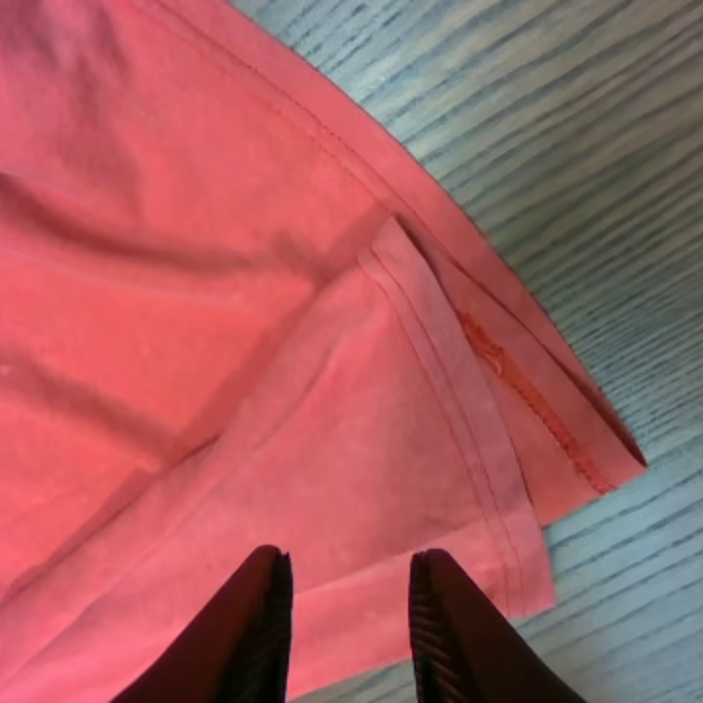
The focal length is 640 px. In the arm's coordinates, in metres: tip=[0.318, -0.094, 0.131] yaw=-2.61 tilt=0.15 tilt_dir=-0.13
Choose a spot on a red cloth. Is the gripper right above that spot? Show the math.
Red cloth: at (143, 340)
Where the gripper would land: (397, 321)
Error right in the image ≈ -0.097 m
Error up in the image ≈ -0.014 m
Image right, in the arm's axes = (cos(yaw), sin(yaw)) = (cos(-2.61), sin(-2.61)) = (-0.862, -0.507)
Image up, in the arm's axes = (-sin(yaw), cos(yaw)) = (0.507, -0.862)
Move = error right · image right + error up · image up = -0.097 · (-0.862, -0.507) + (-0.014) · (0.507, -0.862) = (0.077, 0.061) m
Goal = tip + move = (0.318, -0.094) + (0.077, 0.061) = (0.395, -0.033) m
Length of the move = √(0.077² + 0.061²) = 0.098 m
Lined up (within 0.02 m)? 0.098 ≥ 0.02, so no
